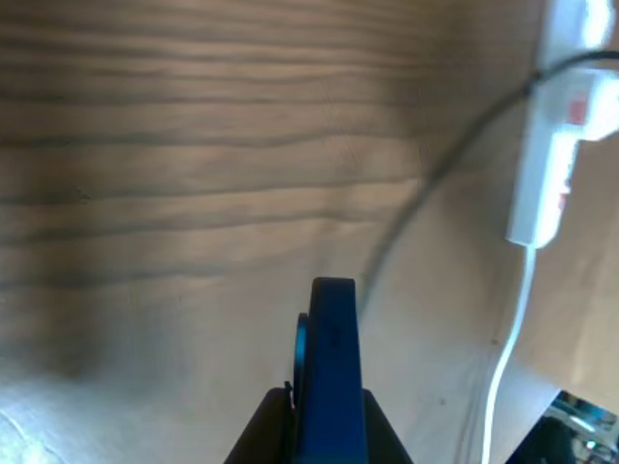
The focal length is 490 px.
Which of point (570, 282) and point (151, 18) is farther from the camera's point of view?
point (570, 282)

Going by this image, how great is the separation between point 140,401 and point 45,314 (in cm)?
5.6

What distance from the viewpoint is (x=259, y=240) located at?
0.212 m

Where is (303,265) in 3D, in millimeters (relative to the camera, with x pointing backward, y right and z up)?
(-237, -3, -16)

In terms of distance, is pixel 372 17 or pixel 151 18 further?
pixel 372 17

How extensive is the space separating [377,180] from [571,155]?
23.9 cm

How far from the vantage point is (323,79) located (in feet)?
0.699

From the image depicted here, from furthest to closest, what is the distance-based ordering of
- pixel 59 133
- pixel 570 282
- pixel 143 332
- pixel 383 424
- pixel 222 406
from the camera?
pixel 570 282
pixel 222 406
pixel 143 332
pixel 59 133
pixel 383 424

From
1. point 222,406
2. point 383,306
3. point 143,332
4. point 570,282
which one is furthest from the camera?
point 570,282

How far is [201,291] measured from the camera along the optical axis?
0.643 ft

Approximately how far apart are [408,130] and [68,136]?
7.13 inches

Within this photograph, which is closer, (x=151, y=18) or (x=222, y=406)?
(x=151, y=18)

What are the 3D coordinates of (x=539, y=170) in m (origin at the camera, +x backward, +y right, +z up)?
(-0.393, 0.188, 0.050)

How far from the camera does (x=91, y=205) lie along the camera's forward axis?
15.5 centimetres

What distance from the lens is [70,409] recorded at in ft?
0.550

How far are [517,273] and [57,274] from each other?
439 mm

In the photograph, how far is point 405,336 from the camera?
340 mm

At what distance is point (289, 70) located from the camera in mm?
198

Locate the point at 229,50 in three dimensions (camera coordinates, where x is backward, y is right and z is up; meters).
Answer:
(-0.176, -0.028, 0.064)

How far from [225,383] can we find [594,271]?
2.365ft

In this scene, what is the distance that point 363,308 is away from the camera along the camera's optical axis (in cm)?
28.8

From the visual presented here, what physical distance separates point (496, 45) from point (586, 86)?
8.4cm

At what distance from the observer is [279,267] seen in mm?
225
